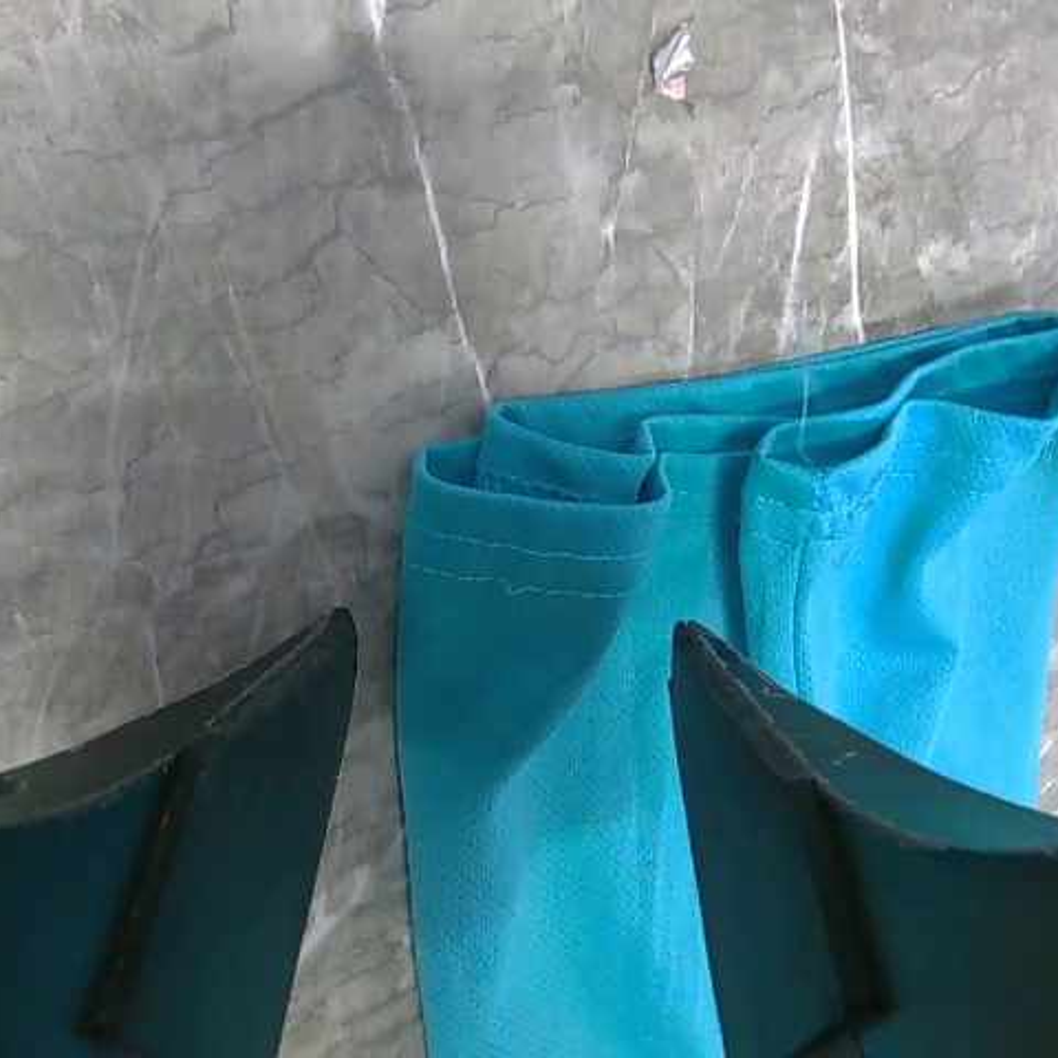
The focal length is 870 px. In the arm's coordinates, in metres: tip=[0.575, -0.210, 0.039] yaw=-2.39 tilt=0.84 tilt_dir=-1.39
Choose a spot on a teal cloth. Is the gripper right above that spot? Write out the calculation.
Teal cloth: at (851, 512)
Spot straight below the gripper: (509, 637)
Error right in the image ≈ 0.077 m
Error up in the image ≈ 0.017 m
Image right, in the arm's axes = (cos(yaw), sin(yaw)) = (cos(-2.39), sin(-2.39)) = (-0.731, -0.683)
Image up, in the arm's axes = (-sin(yaw), cos(yaw)) = (0.683, -0.731)
Move = error right × image right + error up × image up = 0.077 × (-0.731, -0.683) + 0.017 × (0.683, -0.731) = (-0.045, -0.065) m
Target = tip + move = (0.575, -0.210) + (-0.045, -0.065) = (0.530, -0.275) m
Length of the move = √((-0.045)² + (-0.065)²) = 0.079 m
Lined up (within 0.02 m)? 0.079 ≥ 0.02, so no
